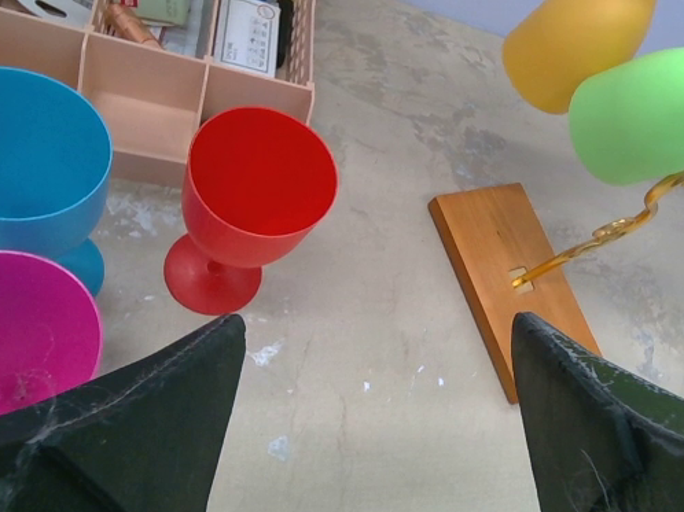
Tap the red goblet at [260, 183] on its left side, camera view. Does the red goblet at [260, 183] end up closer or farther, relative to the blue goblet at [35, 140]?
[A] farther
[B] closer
[A] farther
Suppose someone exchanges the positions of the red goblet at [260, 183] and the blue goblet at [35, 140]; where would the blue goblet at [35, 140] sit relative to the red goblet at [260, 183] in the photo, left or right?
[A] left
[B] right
[B] right
